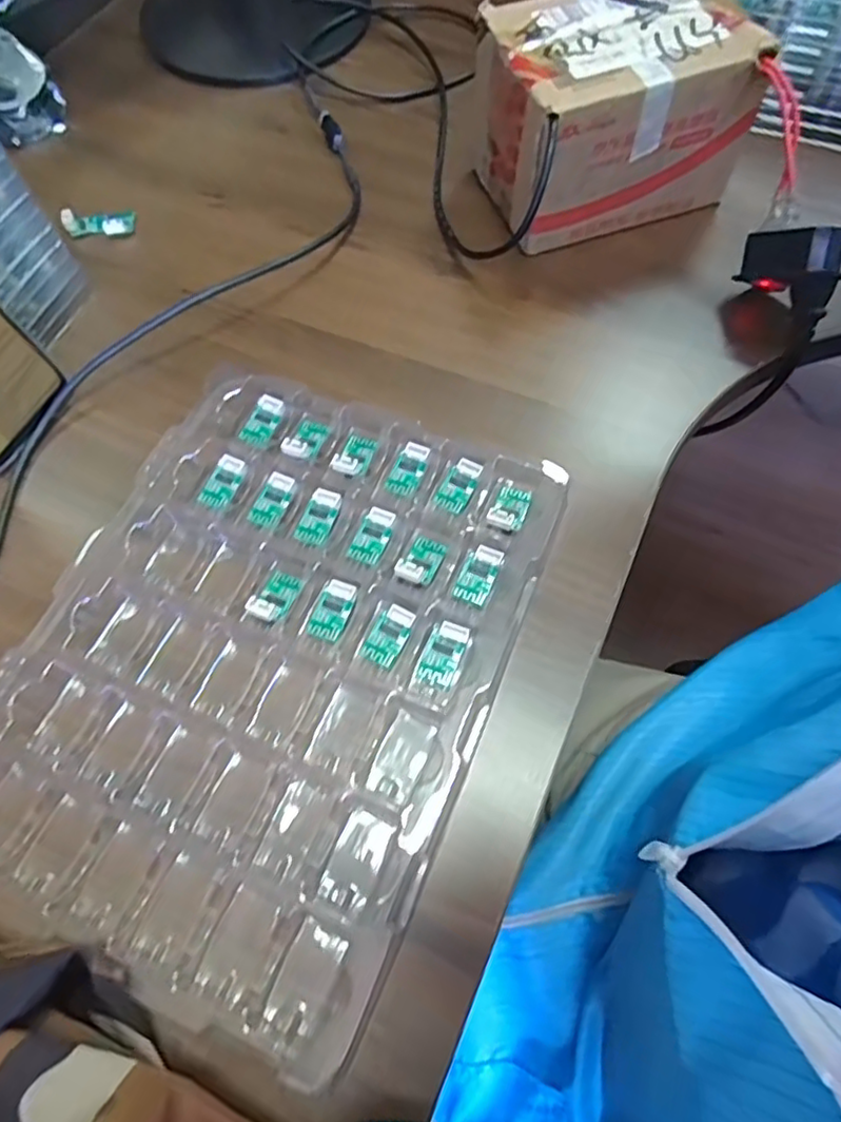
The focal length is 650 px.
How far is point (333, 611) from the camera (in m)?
0.312
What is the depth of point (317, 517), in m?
0.336
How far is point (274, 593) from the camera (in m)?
0.315
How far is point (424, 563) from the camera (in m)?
0.322
